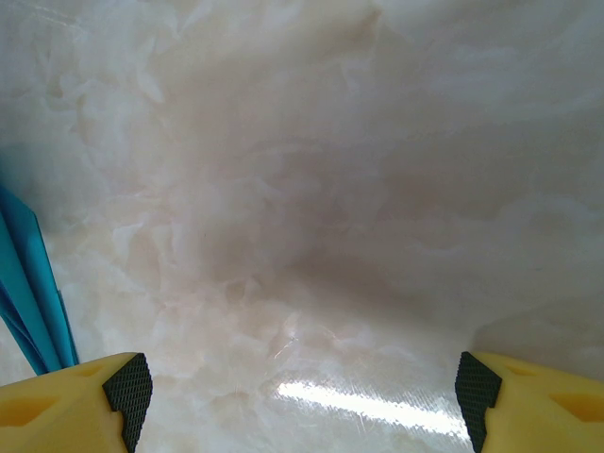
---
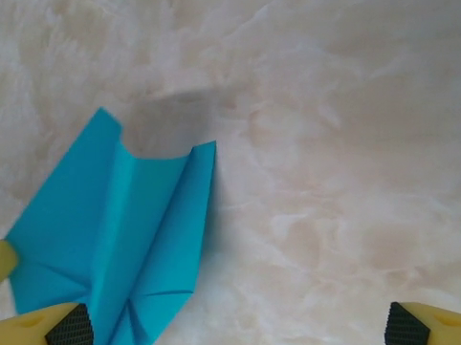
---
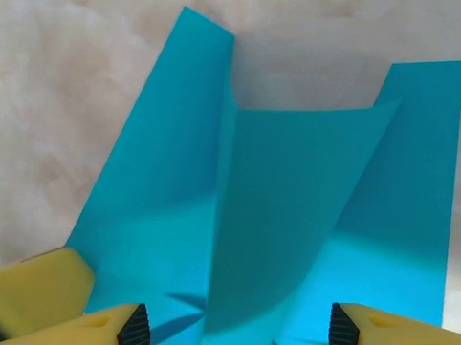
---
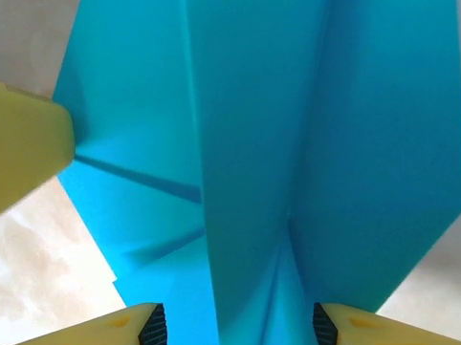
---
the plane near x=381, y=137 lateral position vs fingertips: Right by 3.9 cm
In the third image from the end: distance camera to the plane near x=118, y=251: 21.9 cm
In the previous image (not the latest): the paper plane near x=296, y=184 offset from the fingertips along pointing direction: 4.4 cm
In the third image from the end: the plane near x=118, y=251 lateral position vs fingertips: Left by 7.0 cm
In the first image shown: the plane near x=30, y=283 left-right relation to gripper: Left
